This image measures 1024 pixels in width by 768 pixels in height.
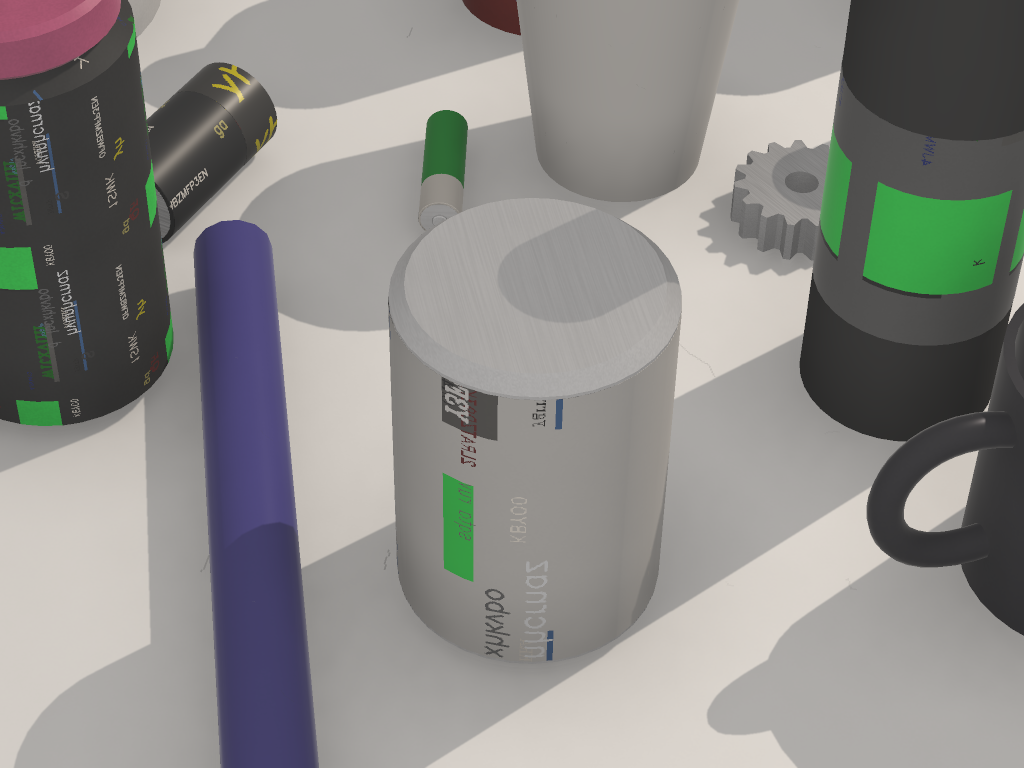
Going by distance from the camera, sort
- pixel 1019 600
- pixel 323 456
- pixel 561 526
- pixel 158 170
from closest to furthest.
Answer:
1. pixel 561 526
2. pixel 1019 600
3. pixel 323 456
4. pixel 158 170

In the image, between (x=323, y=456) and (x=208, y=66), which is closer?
(x=323, y=456)

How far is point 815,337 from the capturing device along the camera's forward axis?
68.1cm

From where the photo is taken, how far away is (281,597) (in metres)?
0.605

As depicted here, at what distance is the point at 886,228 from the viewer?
2.066ft

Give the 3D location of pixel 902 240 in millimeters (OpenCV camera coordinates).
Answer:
(109, -40, 630)

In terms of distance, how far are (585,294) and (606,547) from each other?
0.070 m

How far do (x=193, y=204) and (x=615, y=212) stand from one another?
0.459 ft

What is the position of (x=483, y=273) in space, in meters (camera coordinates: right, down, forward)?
(-0.007, -0.028, 0.569)

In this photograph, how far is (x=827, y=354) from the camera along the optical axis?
0.676 metres

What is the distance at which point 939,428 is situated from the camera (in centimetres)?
59.0

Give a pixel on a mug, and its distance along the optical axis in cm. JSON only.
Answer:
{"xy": [988, 499], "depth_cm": 61.8}

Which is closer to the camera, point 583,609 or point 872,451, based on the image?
point 583,609

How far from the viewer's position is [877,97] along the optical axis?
60.6 centimetres

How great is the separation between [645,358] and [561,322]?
0.89 inches

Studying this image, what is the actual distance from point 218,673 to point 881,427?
0.710ft

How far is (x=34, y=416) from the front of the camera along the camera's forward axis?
671mm

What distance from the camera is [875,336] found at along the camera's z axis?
2.156 ft
